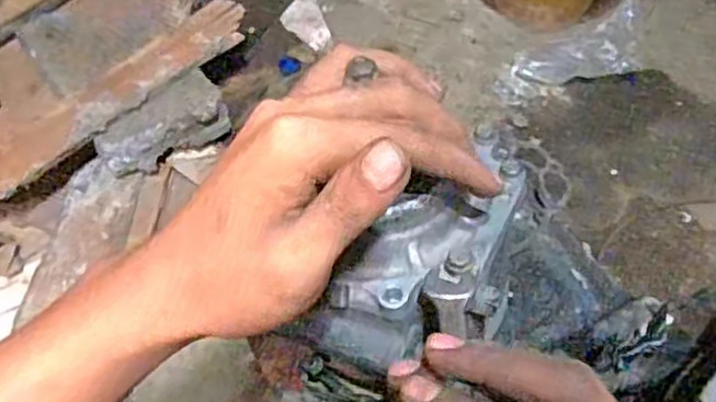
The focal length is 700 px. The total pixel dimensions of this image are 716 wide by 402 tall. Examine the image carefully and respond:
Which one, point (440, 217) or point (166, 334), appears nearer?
point (166, 334)

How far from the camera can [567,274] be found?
450 mm

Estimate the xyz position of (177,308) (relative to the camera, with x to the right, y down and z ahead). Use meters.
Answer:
(-0.066, 0.040, 0.264)

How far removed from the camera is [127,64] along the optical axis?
924 mm

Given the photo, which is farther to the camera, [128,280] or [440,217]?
[440,217]

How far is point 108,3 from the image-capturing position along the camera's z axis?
1.047 meters

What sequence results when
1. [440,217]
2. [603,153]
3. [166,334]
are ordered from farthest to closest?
[603,153]
[440,217]
[166,334]

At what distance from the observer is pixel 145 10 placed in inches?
41.30

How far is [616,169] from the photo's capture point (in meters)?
0.961

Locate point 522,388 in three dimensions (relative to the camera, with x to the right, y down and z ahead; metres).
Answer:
(0.054, 0.061, 0.226)

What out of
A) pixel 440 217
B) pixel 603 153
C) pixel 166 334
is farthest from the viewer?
pixel 603 153

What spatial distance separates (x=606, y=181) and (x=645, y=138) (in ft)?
0.346

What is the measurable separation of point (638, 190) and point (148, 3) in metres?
0.758

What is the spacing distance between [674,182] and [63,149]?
792 mm

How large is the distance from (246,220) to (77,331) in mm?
77

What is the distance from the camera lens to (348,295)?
1.001ft

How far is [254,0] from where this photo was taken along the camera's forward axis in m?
1.103

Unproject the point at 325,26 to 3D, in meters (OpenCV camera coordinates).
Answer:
(-0.048, -0.269, 1.082)

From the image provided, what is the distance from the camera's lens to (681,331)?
81.6cm

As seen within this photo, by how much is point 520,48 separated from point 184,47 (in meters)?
0.499

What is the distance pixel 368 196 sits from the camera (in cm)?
22.8

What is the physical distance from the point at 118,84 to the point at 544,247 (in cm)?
63.3
